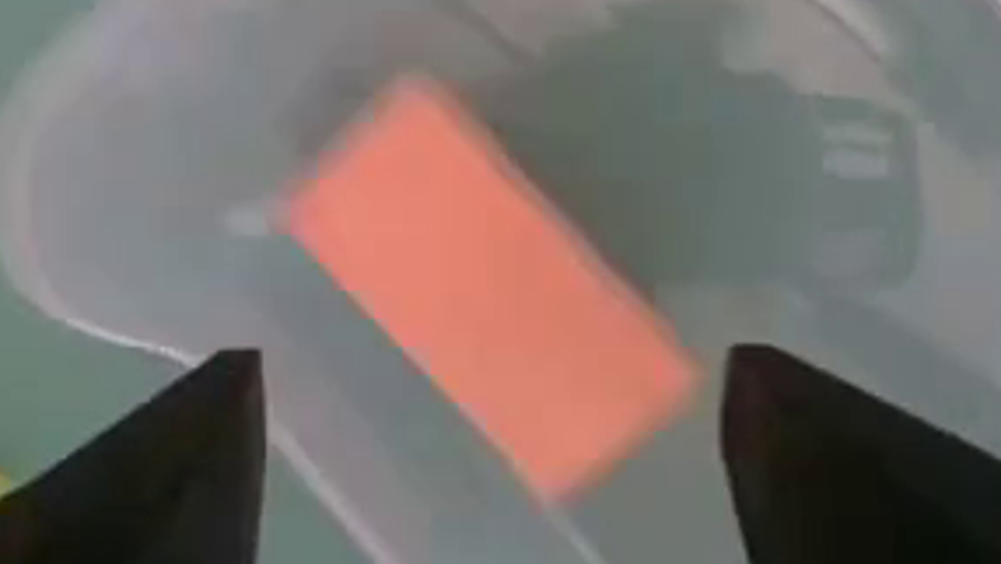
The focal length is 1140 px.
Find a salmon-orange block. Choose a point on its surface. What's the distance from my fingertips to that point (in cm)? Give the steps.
Where the fingertips would meet: at (487, 393), depth ≈ 10.9 cm
Salmon-orange block: at (488, 282), depth ≈ 17.6 cm
Ahead = object depth − fingertip depth = 17.6 − 10.9 = 6.7 cm
Right of the fingertips ≈ 0.7 cm
Down from the fingertips ≈ -0.6 cm
Straight-line distance = √(ahead² + right² + down²) = √(6.7² + 0.7² + (-0.6)²) = 6.8 cm
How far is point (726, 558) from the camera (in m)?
0.22
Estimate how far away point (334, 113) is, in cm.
22.2
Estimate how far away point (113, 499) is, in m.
0.07
